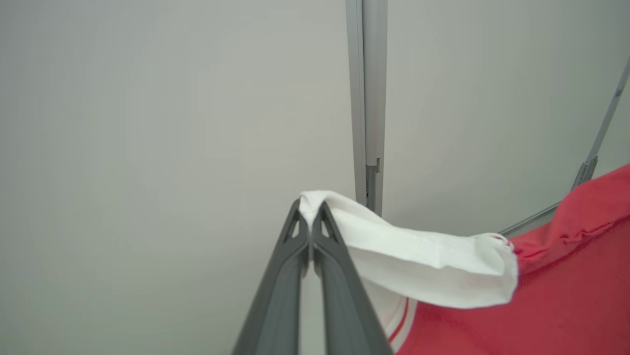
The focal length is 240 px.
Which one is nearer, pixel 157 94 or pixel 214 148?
pixel 157 94

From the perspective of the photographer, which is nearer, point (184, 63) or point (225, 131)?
point (184, 63)

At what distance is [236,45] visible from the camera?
0.274m

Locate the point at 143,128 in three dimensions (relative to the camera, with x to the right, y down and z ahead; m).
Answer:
(-0.206, -0.071, 0.283)

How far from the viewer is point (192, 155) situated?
1.030 feet

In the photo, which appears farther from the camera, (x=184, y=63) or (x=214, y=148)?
(x=214, y=148)

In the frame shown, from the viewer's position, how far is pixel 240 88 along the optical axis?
29.5 cm

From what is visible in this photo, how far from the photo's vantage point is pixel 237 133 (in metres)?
0.319

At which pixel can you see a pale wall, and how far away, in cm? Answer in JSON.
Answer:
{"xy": [147, 124], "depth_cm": 28.2}

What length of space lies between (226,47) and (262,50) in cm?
4.1

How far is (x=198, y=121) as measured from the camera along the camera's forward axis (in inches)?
11.70

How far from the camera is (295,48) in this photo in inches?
11.73

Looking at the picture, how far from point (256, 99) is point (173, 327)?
437 mm

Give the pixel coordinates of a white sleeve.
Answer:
(423,266)

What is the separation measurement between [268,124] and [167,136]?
127 mm

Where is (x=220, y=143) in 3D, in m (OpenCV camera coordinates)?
(-0.126, -0.059, 0.318)

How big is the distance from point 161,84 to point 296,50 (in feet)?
0.537

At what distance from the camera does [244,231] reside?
411 millimetres

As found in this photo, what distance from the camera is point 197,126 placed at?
0.983 feet
